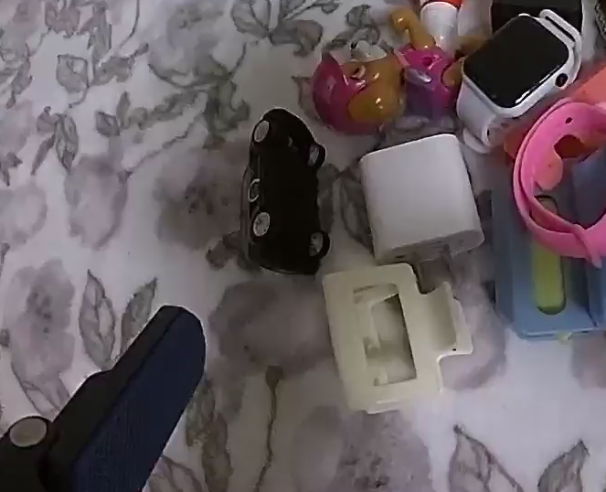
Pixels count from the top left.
[request] Which is further into the scene, the spot at pixel [157, 79] or the spot at pixel [183, 296]? Answer in a sentence.
[reply] Checking the spot at pixel [157, 79] against the spot at pixel [183, 296], the farther from the camera turns out to be the spot at pixel [157, 79].
[request] How much distance separates the camera from the spot at pixel [526, 326]? In cm, please. Answer in a sentence.
[reply] The distance between the lens and the spot at pixel [526, 326] is 18.8 centimetres.
[request] Is it the case that the spot at pixel [462, 360] lies farther from the camera than the spot at pixel [561, 490]? Reply YES or NO.
[reply] YES
[request] nearer the camera? the spot at pixel [111, 5] or the spot at pixel [123, 335]
Answer in a sentence.
[reply] The nearer to the camera, of the spot at pixel [111, 5] and the spot at pixel [123, 335], is the spot at pixel [123, 335].
